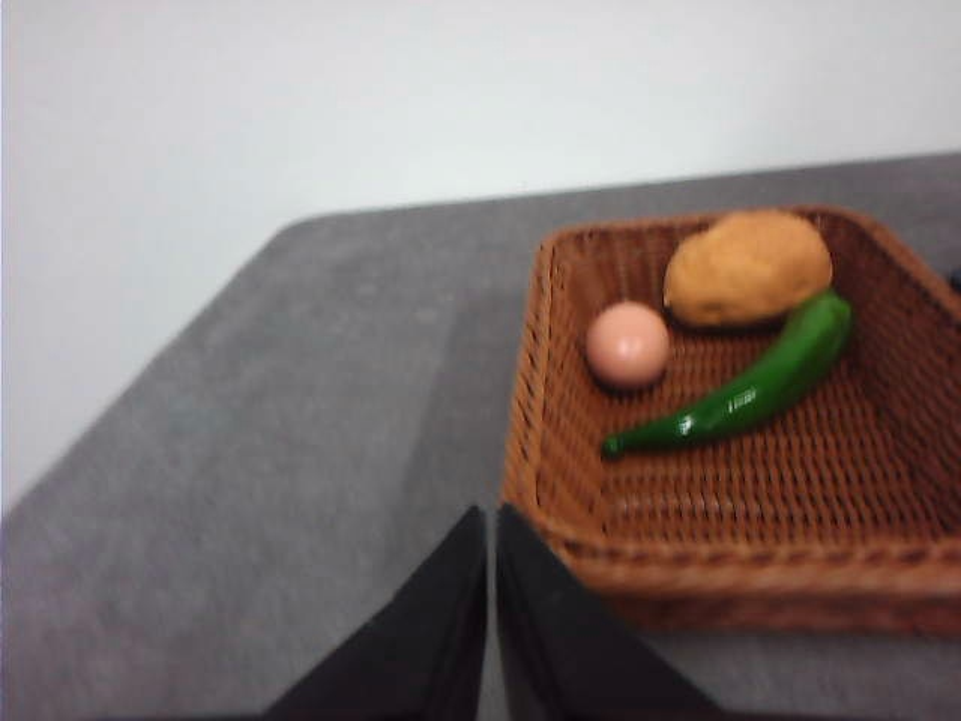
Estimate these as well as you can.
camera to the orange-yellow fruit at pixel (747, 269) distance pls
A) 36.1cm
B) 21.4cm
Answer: A) 36.1cm
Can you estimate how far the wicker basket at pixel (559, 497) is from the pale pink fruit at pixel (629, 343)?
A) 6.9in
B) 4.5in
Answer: B) 4.5in
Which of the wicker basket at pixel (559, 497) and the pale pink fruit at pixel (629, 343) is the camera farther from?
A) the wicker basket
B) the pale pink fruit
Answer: B) the pale pink fruit
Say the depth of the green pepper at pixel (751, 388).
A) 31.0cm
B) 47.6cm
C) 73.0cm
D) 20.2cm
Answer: A) 31.0cm
